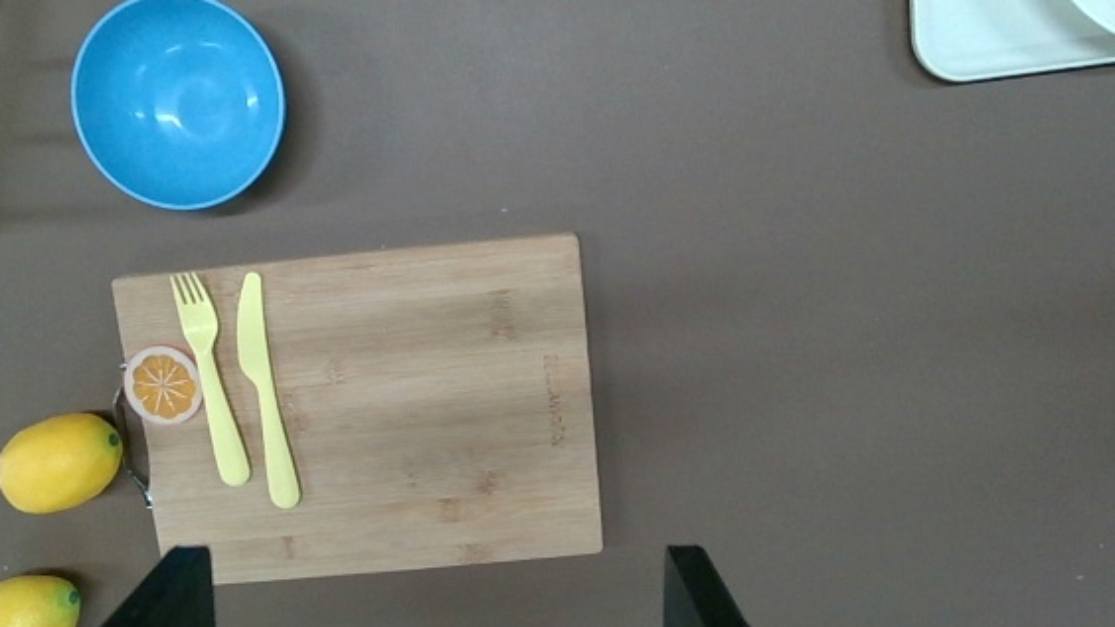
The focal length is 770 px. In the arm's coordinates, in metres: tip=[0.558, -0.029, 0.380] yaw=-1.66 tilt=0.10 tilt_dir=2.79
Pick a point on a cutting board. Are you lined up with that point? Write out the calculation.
Cutting board: pixel (435, 382)
Spot straight below the gripper: (487, 264)
Offset right in the picture ~ -0.039 m
Offset up in the picture ~ -0.085 m
Picture right, in the arm's axes = (cos(yaw), sin(yaw)) = (cos(-1.66), sin(-1.66)) = (-0.089, -0.996)
Picture up, in the arm's axes = (-sin(yaw), cos(yaw)) = (0.996, -0.089)
Move = offset right * picture right + offset up * picture up = -0.039 * (-0.089, -0.996) + (-0.085) * (0.996, -0.089) = (-0.081, 0.046) m
Target = tip + move = (0.558, -0.029) + (-0.081, 0.046) = (0.477, 0.017) m
Length of the move = sqrt((-0.081)**2 + 0.046**2) = 0.093 m
Lined up (within 0.02 m)? 0.093 >= 0.02, so no
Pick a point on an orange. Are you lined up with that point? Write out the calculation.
Orange: pixel (159, 378)
Spot straight below the gripper: (487, 264)
Offset right in the picture ~ -0.236 m
Offset up in the picture ~ -0.078 m
Picture right, in the arm's axes = (cos(yaw), sin(yaw)) = (cos(-1.66), sin(-1.66)) = (-0.089, -0.996)
Picture up, in the arm's axes = (-sin(yaw), cos(yaw)) = (0.996, -0.089)
Move = offset right * picture right + offset up * picture up = -0.236 * (-0.089, -0.996) + (-0.078) * (0.996, -0.089) = (-0.057, 0.242) m
Target = tip + move = (0.558, -0.029) + (-0.057, 0.242) = (0.501, 0.213) m
Length of the move = sqrt((-0.057)**2 + 0.242**2) = 0.249 m
Lined up (within 0.02 m)? 0.249 >= 0.02, so no
